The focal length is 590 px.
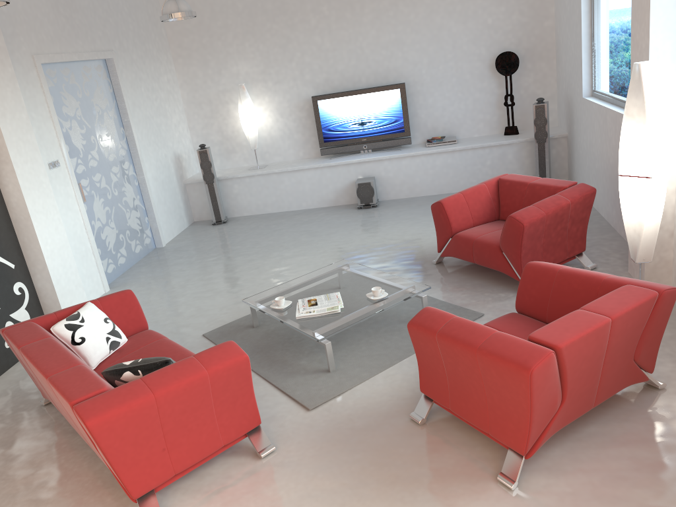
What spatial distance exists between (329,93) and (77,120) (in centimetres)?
363

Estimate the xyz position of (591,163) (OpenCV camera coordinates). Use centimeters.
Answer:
(290, -103, 668)

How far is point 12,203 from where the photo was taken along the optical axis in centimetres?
519

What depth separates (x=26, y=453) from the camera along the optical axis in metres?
3.81

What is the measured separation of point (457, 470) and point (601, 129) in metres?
4.49

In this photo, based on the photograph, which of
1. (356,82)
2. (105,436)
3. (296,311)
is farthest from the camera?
(356,82)

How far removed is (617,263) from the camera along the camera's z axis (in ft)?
17.1

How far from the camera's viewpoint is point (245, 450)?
3496 millimetres

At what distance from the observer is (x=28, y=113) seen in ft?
18.4

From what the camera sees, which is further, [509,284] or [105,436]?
[509,284]

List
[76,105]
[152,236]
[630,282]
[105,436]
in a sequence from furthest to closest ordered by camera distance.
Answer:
1. [152,236]
2. [76,105]
3. [630,282]
4. [105,436]

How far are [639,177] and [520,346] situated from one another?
188cm

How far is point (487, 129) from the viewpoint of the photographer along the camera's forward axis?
8533 mm

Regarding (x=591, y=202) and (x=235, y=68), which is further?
(x=235, y=68)

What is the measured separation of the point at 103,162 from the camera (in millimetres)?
6929

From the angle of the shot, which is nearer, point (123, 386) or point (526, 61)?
point (123, 386)

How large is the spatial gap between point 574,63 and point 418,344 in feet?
17.2

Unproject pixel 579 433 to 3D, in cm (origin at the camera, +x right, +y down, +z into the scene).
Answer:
(132, 98, 319)

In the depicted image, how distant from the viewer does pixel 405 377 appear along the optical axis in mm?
3984

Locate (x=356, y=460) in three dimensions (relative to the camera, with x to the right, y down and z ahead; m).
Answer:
(0.10, 1.15, 3.26)

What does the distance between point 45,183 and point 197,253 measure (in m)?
2.30

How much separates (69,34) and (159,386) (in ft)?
16.3

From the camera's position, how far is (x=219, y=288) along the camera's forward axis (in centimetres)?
615
